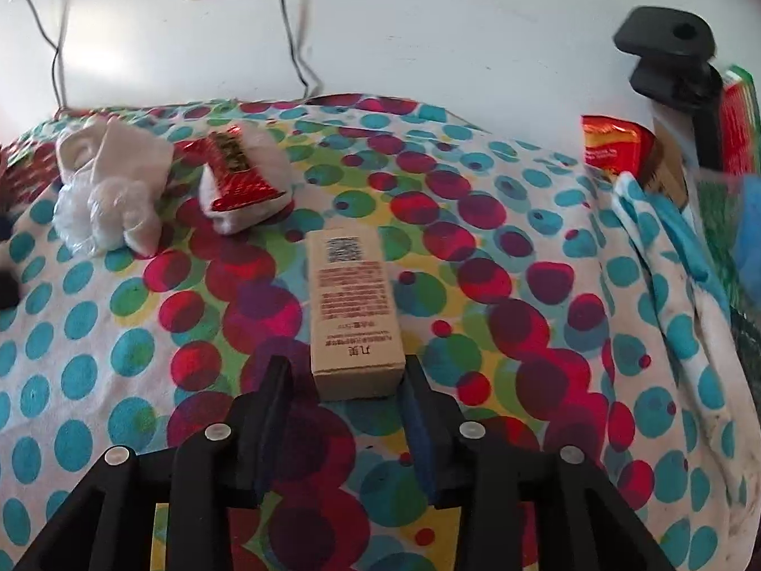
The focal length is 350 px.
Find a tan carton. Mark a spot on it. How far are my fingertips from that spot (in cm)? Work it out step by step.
Where the fingertips would meet: at (344, 373), depth ≈ 12.9 cm
Tan carton: at (350, 296), depth ≈ 11.7 cm
Ahead = object depth - fingertip depth = 11.7 - 12.9 = -1.2 cm
Right of the fingertips ≈ 0.2 cm
Down from the fingertips ≈ -3.0 cm
Total distance = √(ahead² + right² + down²) = √((-1.2)² + 0.2² + (-3.0)²) = 3.2 cm
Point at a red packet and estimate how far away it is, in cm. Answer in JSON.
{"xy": [611, 145], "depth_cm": 21.0}
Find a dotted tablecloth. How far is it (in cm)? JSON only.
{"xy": [78, 369], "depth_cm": 12.7}
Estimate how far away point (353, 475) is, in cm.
10.4
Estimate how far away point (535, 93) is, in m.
0.218
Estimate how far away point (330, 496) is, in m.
0.100
